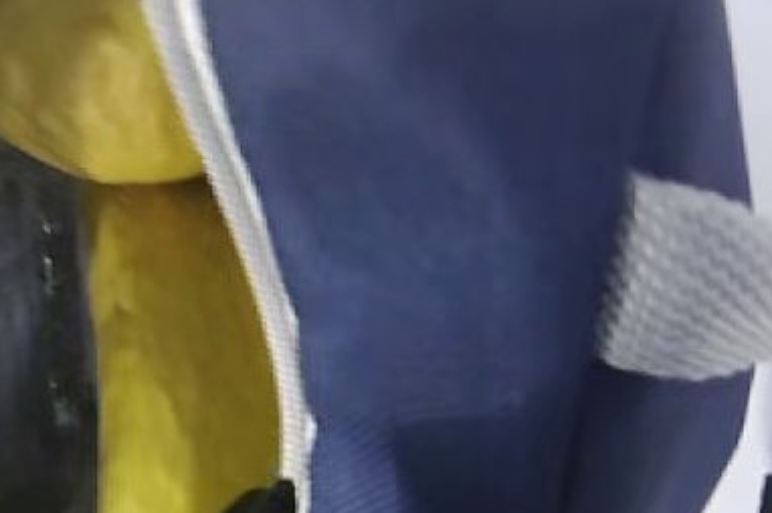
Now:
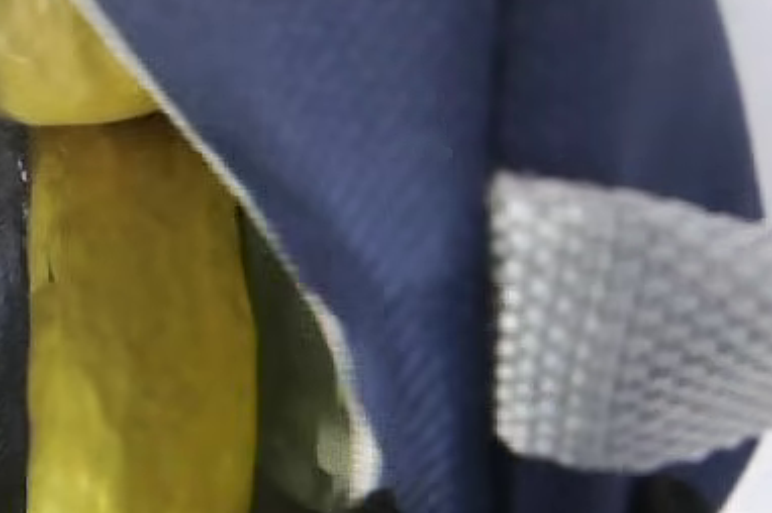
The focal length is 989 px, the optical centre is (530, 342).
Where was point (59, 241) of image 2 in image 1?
[131, 277]
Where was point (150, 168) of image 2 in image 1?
[199, 218]
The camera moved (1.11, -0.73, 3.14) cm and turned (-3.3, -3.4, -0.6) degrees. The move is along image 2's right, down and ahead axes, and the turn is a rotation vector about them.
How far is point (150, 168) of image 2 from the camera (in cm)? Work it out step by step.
In image 1: (199, 218)
Lens distortion: small
With the camera's turn undone = (199, 218) rotated by (3.3, 3.4, 0.6) degrees = (262, 159)
Parallax in x = 262 − 150 = 112 px
Pixels from centre = 262 − 530 = -268 px
Depth = (focal length × move right − pixels from centre × move ahead) / parallax = (989 × 1.11 − (-268) × 3.14) / 112 = (1097.79 − (-841.52)) / 112 = 1939.31 / 112 = 17.3 cm
